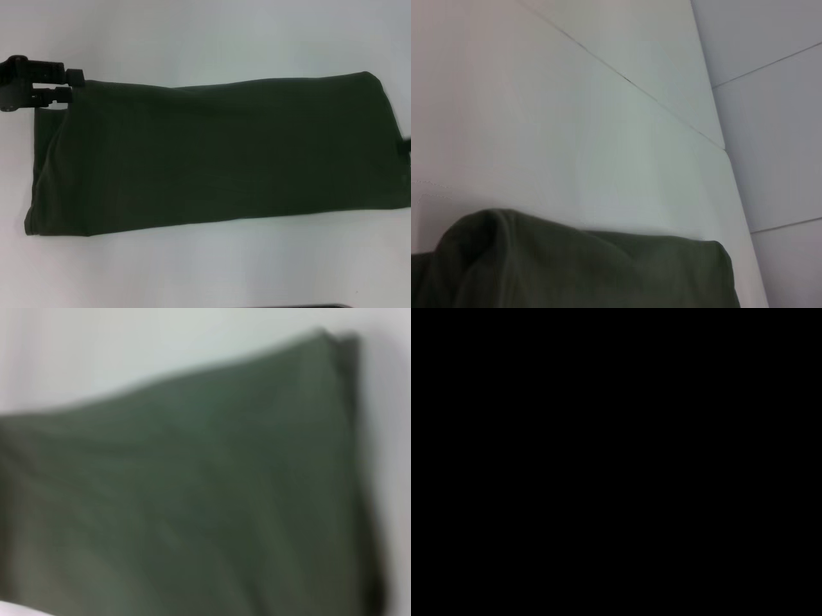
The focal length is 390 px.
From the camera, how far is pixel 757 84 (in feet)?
3.171

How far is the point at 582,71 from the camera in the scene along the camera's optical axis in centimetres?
46.6

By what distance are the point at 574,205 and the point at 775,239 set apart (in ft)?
2.144

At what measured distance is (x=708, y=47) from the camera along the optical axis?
1.057 metres

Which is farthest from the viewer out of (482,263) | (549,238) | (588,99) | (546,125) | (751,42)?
(751,42)

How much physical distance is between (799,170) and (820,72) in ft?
0.747

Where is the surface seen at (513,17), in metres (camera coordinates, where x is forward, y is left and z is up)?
(0.383, 0.096, 0.135)

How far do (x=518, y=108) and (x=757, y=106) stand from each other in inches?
29.61

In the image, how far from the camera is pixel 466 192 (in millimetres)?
274

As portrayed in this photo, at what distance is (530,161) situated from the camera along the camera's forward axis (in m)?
0.338

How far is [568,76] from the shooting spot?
0.437m

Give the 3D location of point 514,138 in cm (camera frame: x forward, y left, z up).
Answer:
(33.1, 8.2, 1.5)

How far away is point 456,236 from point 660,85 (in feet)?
1.676

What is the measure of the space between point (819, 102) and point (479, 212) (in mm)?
843

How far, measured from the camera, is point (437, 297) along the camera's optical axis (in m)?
0.225

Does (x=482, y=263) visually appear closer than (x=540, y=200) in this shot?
Yes

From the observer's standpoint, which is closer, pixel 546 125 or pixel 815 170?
pixel 546 125

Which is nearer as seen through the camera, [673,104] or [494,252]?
[494,252]

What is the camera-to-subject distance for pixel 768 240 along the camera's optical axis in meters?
0.879

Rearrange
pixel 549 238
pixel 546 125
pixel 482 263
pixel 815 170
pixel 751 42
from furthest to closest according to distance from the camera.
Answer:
1. pixel 751 42
2. pixel 815 170
3. pixel 546 125
4. pixel 549 238
5. pixel 482 263

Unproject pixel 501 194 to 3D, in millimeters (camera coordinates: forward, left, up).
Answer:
(299, 85, -29)

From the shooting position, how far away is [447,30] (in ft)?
1.004
